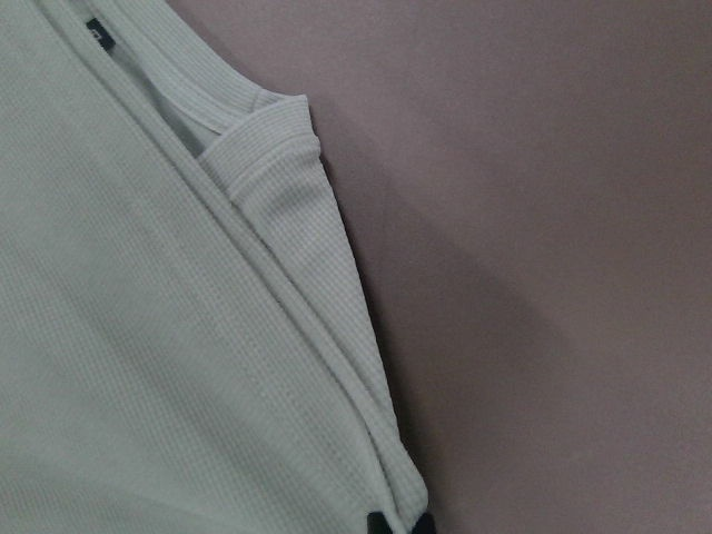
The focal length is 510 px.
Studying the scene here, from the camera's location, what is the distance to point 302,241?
0.647ft

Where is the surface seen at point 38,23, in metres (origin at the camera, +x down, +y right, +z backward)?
(-0.100, -0.131, -0.211)

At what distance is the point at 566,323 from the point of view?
188 millimetres

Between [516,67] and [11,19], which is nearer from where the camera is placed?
[516,67]

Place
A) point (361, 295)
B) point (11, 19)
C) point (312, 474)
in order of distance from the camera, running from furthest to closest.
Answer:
point (11, 19) → point (361, 295) → point (312, 474)

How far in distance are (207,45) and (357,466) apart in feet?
0.55

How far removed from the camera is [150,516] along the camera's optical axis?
203mm

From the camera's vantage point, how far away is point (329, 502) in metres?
0.17

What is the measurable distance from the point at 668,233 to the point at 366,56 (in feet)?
0.42

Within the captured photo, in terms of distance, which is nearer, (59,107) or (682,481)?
(682,481)

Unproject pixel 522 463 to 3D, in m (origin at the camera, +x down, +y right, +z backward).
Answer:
(0.074, 0.061, -0.192)

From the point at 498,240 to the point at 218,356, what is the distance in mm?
111

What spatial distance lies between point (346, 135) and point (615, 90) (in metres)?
0.10

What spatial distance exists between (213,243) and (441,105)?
10.0 centimetres

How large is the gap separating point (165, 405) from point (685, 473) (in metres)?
0.19

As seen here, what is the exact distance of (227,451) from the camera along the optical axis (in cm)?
18.5

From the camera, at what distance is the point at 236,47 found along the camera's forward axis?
20.2 cm

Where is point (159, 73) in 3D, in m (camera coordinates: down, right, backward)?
(-0.077, -0.079, -0.206)

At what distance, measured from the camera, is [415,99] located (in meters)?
0.19

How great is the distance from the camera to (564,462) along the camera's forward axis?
189 millimetres

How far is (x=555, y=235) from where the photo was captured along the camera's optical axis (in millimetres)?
187

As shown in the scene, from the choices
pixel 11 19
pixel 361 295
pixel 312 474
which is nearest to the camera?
pixel 312 474

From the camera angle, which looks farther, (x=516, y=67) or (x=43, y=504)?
(x=43, y=504)
